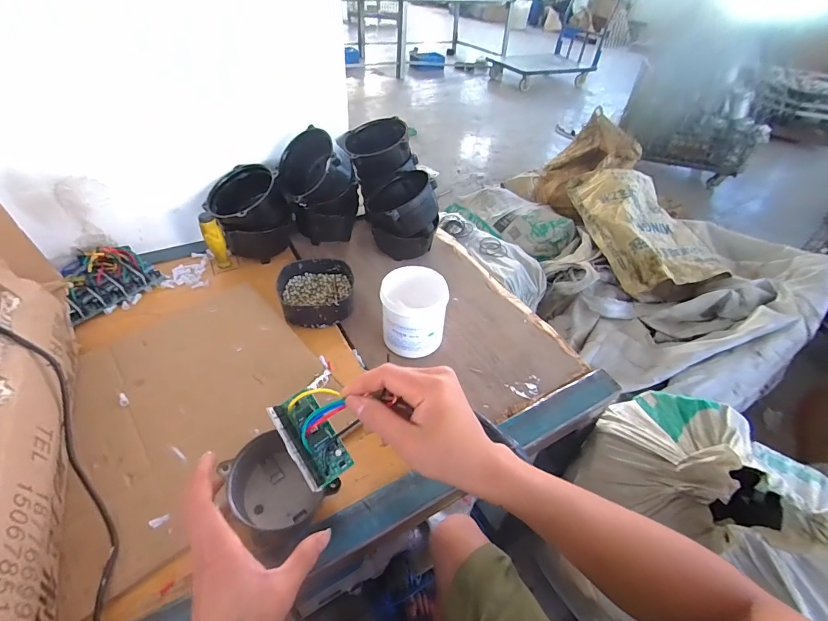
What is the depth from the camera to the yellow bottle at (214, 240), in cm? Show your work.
Opposite edges: (204, 211), (226, 268)
Actual span across the line of sight: about 10.6 cm
Apparent span = sqrt((226 - 204)^2 + (268 - 211)^2) = 61 px
Focal length: about 400 px
Depth = focal length * actual span / apparent span = 400 * 10.6 / 61 = 69.5 cm
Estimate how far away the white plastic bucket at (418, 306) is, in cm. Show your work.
Opposite edges: (414, 265), (414, 359)
Actual span across the line of sight: about 13.7 cm
Apparent span = 359 - 265 = 94 px
Depth = focal length * actual span / apparent span = 400 * 13.7 / 94 = 58.3 cm
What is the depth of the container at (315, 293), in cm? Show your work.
Opposite edges: (276, 292), (353, 292)
Actual span across the line of sight: about 12.5 cm
Apparent span = 353 - 276 = 77 px
Depth = focal length * actual span / apparent span = 400 * 12.5 / 77 = 64.9 cm
